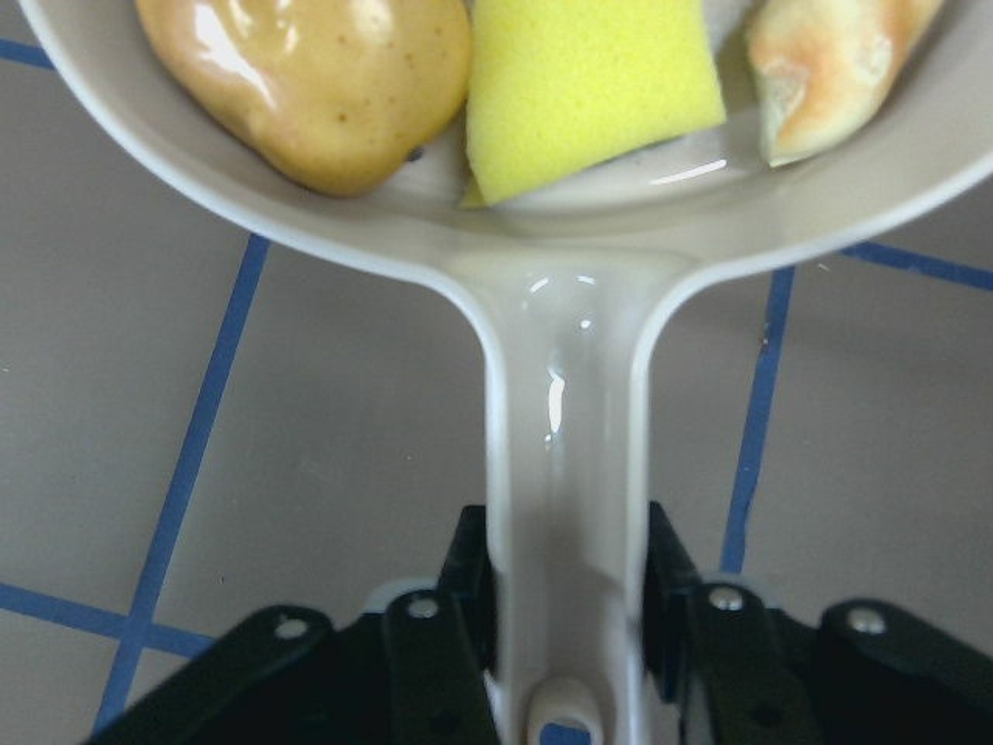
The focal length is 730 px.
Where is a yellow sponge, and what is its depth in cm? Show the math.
Pixel: (577, 81)
Edge pixels: (469, 102), (722, 102)
Size in the image = 722 − 469 = 253 px
Real size ≈ 6.0 cm
Distance = focal length × real size / size in the image = 730 × 6.0 / 253 = 17.3 cm
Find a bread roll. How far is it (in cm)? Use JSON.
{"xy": [829, 58], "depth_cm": 16.6}
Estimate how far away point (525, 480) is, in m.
0.138
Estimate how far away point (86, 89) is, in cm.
13.2
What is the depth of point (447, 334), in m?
0.323
